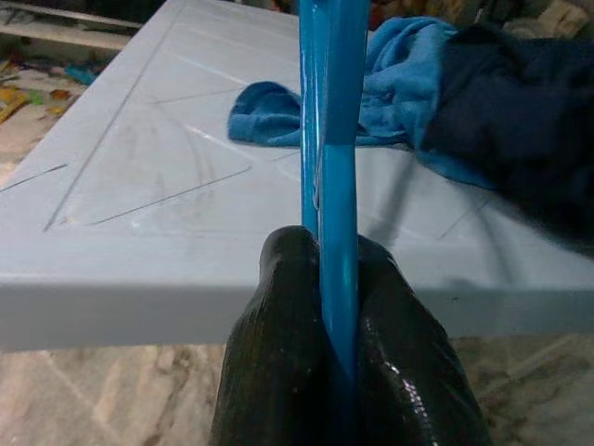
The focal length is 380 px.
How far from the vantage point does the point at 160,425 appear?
0.794 meters

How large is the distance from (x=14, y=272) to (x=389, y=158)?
0.232 meters

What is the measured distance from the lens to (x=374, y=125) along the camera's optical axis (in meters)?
0.298

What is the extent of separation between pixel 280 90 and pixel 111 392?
82.1cm

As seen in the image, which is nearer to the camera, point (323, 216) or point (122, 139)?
point (323, 216)

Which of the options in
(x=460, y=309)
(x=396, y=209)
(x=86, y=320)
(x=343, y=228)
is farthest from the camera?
(x=396, y=209)

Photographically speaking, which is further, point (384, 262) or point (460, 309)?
point (460, 309)

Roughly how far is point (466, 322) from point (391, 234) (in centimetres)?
5.8

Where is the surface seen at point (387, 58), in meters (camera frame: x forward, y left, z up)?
(0.342, -0.080, 0.150)

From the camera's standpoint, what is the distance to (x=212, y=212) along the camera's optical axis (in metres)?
0.190

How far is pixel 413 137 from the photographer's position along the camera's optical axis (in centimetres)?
28.6

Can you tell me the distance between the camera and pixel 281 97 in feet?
0.961

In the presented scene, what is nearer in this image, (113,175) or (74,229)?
(74,229)

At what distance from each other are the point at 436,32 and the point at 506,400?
40.97 inches

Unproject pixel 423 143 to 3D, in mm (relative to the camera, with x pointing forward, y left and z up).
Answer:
(279, -92, 59)

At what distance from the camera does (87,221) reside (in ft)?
0.552

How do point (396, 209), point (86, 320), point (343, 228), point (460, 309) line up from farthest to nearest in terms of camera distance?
point (396, 209)
point (460, 309)
point (86, 320)
point (343, 228)

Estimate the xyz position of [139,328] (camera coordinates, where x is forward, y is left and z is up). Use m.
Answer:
(0.159, 0.068, -0.045)

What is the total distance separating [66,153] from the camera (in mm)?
209

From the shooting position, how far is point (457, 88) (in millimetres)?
272

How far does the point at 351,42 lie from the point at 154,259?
0.123m

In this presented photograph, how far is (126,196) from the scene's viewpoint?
0.188 meters

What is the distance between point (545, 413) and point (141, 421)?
102.4cm
